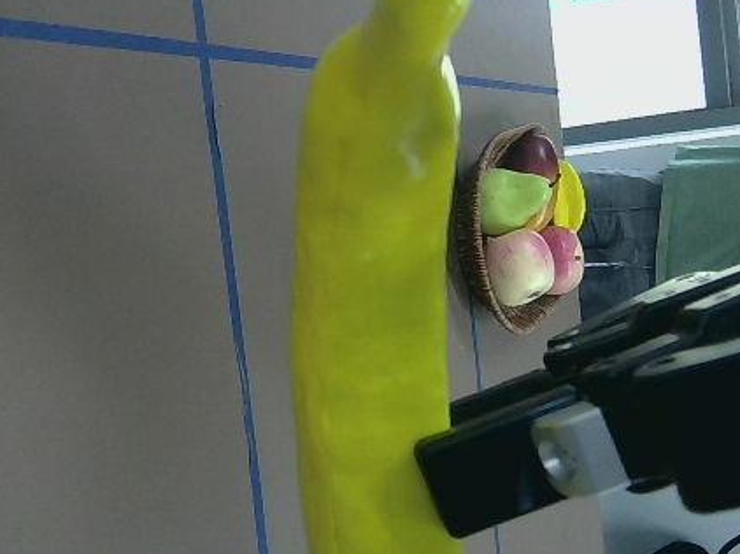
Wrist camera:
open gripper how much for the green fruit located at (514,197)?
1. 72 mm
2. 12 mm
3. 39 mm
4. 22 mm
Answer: 1. 72 mm
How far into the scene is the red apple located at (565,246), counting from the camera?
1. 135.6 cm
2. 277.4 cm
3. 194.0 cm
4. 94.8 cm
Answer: 4. 94.8 cm
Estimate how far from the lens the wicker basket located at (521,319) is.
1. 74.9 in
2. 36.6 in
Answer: 2. 36.6 in
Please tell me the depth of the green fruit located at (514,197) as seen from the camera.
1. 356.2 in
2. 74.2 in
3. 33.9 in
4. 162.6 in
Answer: 3. 33.9 in
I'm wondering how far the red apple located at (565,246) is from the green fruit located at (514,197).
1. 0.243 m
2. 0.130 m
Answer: 2. 0.130 m
